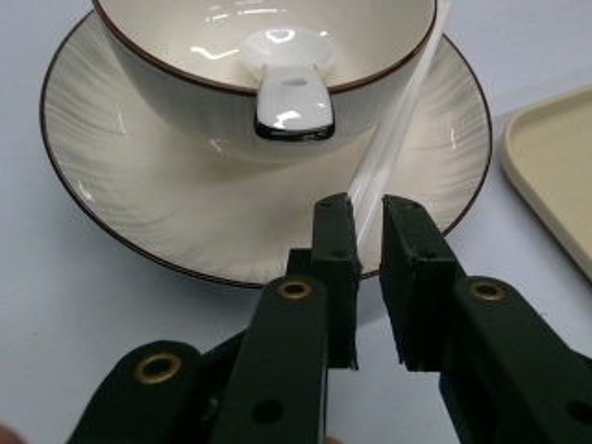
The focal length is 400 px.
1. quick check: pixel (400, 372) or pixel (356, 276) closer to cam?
pixel (356, 276)
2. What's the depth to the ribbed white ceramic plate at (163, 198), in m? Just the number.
0.164
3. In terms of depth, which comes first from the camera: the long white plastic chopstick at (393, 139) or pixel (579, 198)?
long white plastic chopstick at (393, 139)
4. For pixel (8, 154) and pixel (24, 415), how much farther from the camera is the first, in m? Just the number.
0.049
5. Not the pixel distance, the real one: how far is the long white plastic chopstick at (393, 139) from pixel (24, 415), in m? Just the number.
0.155
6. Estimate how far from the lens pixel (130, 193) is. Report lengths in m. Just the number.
0.160
